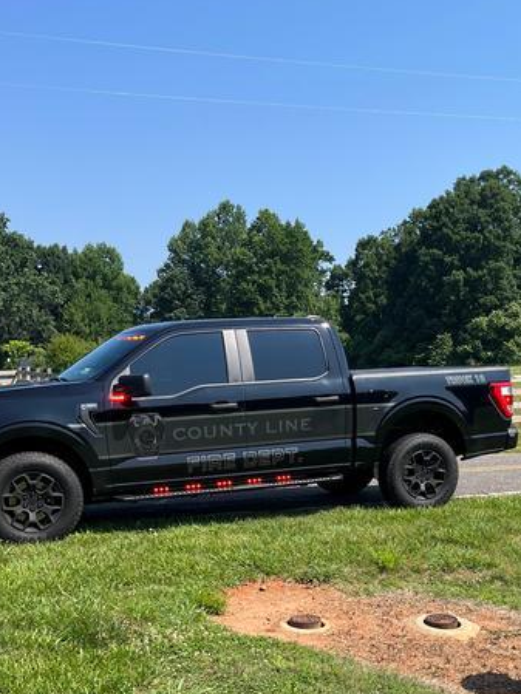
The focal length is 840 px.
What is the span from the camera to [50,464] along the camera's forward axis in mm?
7149

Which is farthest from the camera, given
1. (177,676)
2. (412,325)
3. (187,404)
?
(412,325)

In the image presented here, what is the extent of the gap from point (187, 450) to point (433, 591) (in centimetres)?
273

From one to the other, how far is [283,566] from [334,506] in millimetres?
2614

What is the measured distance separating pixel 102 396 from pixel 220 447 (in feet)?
3.71

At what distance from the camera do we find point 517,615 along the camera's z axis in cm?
528

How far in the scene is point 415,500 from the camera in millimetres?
8347

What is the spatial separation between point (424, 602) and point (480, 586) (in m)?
0.57

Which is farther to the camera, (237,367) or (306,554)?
(237,367)

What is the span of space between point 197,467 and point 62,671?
136 inches

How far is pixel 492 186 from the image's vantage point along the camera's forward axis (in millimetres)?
73935

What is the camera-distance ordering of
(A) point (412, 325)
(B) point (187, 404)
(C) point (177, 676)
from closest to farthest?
(C) point (177, 676) < (B) point (187, 404) < (A) point (412, 325)

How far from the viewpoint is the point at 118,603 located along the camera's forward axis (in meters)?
5.26

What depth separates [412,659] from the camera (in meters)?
4.55

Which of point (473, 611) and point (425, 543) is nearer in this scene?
point (473, 611)

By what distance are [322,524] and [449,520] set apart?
1198mm

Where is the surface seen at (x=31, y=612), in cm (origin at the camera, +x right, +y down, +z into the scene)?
(-139, 161, 508)

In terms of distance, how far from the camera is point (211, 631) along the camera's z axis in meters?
4.80

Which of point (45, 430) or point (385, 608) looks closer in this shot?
point (385, 608)

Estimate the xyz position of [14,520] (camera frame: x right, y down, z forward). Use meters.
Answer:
(-2.04, 1.45, 7.08)

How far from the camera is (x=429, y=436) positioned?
8485mm

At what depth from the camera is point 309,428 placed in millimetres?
8061

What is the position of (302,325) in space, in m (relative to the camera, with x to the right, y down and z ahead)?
(0.42, -0.21, 8.50)
